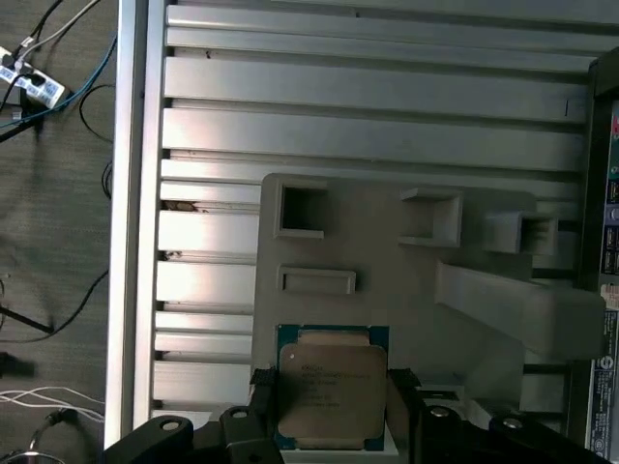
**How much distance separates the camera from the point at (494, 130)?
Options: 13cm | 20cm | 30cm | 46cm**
30cm

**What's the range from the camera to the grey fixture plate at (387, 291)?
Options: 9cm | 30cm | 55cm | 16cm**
30cm

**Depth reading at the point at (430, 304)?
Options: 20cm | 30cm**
30cm

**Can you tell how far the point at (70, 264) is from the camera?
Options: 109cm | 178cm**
109cm

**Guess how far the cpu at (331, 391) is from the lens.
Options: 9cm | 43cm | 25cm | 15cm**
15cm

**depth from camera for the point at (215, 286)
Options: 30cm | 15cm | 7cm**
30cm

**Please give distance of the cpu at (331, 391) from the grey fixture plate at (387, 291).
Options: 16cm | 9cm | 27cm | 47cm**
16cm

